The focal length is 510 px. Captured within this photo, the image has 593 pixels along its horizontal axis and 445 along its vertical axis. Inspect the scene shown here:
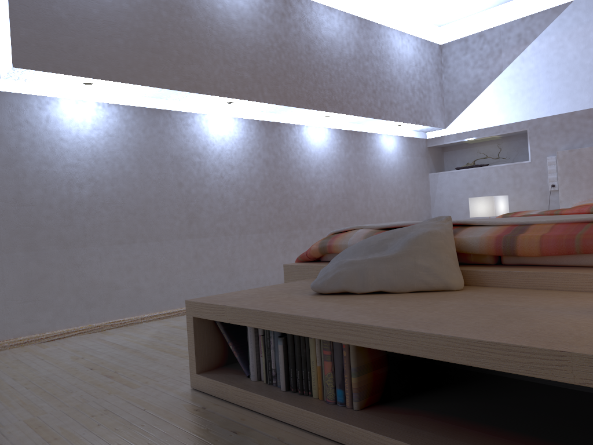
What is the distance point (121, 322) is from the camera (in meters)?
2.98

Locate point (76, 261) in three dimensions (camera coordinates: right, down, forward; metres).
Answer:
(-1.22, 0.22, 2.84)

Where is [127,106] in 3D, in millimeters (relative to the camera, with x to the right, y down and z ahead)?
(-1015, -696, 3077)

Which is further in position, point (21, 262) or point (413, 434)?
point (21, 262)

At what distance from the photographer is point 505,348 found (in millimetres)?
940

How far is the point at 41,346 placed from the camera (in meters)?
2.61

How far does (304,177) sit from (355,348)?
282 cm

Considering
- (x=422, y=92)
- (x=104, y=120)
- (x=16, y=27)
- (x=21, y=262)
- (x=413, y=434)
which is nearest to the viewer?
(x=413, y=434)

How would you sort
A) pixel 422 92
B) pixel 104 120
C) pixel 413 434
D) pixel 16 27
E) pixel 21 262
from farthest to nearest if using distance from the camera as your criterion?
pixel 422 92
pixel 104 120
pixel 21 262
pixel 16 27
pixel 413 434

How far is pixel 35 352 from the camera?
248 cm

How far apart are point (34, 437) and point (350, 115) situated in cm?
327

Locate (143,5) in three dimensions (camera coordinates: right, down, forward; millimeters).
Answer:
(-876, -1240, 2936)

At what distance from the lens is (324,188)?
4.20 meters

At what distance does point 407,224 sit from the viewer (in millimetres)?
2137

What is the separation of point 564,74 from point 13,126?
4.09 meters

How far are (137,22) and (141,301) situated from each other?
162cm

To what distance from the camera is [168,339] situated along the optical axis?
2572 mm

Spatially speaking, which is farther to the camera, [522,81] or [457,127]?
[457,127]

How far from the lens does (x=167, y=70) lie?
3.02 metres

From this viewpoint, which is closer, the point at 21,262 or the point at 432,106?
the point at 21,262

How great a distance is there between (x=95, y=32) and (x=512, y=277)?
2400 millimetres

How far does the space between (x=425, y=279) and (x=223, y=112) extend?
2353mm

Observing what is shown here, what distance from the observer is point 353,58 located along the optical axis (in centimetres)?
417
